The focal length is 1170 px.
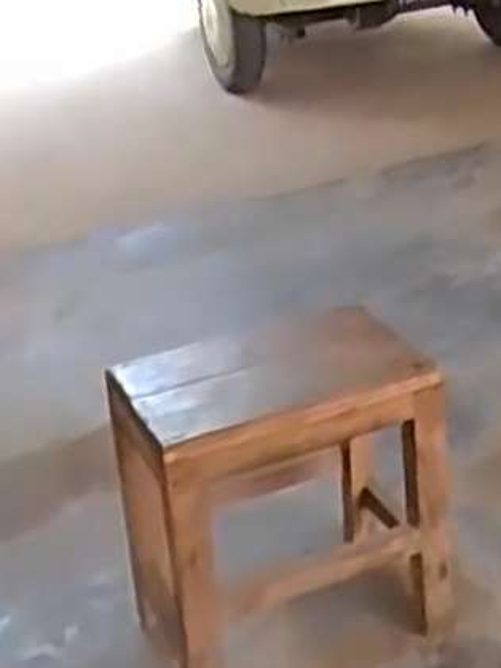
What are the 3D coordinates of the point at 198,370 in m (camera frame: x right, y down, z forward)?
(-0.048, 0.033, 1.128)

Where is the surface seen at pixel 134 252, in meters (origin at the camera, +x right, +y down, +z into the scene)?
(-0.207, -0.148, 2.142)

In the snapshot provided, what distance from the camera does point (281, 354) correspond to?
3.721 feet

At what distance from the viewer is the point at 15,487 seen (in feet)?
5.136

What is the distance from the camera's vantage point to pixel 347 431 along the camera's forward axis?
106.2 centimetres

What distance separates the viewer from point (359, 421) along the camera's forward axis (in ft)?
3.502

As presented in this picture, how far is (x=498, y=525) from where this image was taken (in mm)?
1324

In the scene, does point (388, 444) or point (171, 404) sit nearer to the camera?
point (171, 404)

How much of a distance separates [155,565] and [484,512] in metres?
0.375

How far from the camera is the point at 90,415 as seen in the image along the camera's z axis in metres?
1.635

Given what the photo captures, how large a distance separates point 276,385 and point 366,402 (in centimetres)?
8.6

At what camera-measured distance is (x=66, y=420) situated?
164.5 centimetres

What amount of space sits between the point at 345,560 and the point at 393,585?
0.120 metres

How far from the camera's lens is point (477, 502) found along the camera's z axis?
135.8cm

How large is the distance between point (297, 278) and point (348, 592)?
828 millimetres

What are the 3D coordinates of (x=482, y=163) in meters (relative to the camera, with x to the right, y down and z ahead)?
(0.478, -0.350, 2.372)

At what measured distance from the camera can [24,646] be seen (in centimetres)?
124.9

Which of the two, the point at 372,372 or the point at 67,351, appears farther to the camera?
the point at 67,351

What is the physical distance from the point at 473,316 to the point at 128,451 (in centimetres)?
77.6

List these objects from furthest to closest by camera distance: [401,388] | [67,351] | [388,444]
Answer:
[67,351], [388,444], [401,388]

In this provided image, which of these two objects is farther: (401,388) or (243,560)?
(243,560)

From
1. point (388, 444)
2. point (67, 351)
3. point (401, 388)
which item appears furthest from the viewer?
point (67, 351)

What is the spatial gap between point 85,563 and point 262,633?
0.832ft
